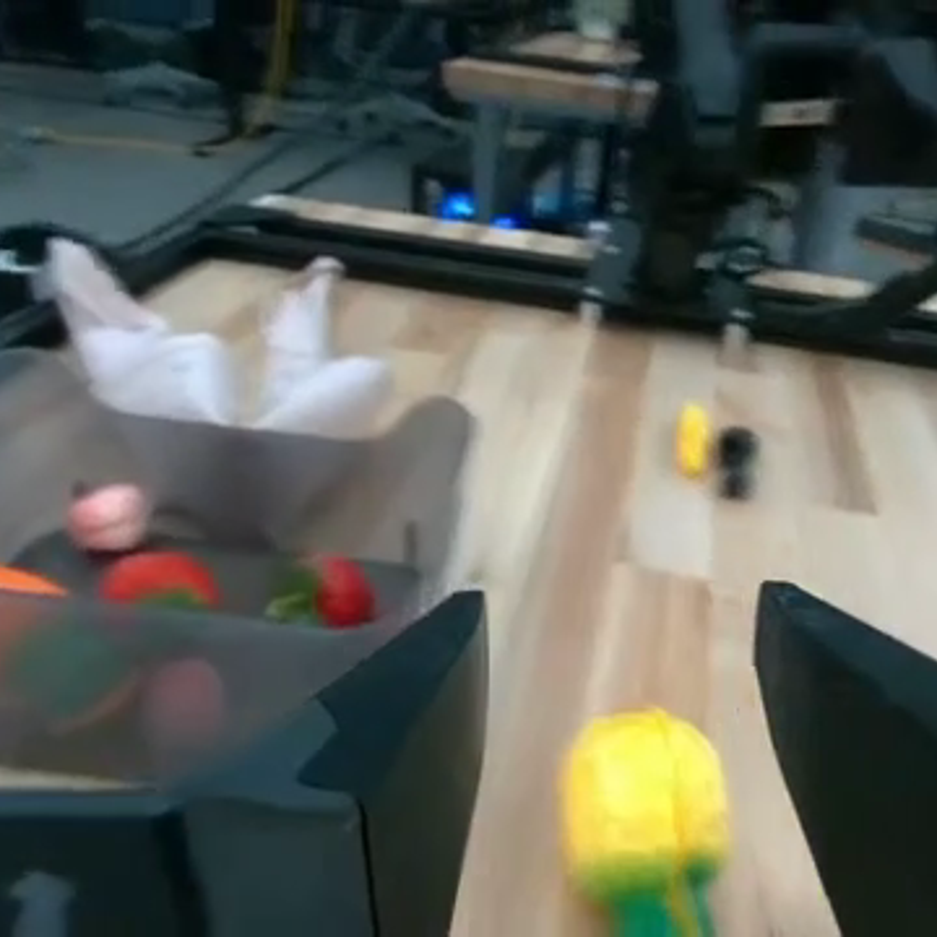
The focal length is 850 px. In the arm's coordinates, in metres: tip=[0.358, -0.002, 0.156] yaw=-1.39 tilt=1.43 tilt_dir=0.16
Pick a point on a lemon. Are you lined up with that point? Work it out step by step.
Lemon: at (641, 792)
Where the gripper would land if lowered vertically: below the image
Offset right in the image ≈ 0.031 m
Offset up in the image ≈ 0.076 m
Image right, in the arm's axes = (cos(yaw), sin(yaw)) = (cos(-1.39), sin(-1.39)) = (0.180, -0.984)
Image up, in the arm's axes = (-sin(yaw), cos(yaw)) = (0.984, 0.180)
Move = offset right · image right + offset up · image up = 0.031 · (0.180, -0.984) + 0.076 · (0.984, 0.180) = (0.080, -0.017) m
New position = tip + move = (0.358, -0.002) + (0.080, -0.017) = (0.438, -0.019) m
Distance to move = √(0.080² + (-0.017)²) = 0.082 m
Lined up (within 0.02 m)? 0.082 ≥ 0.02, so no
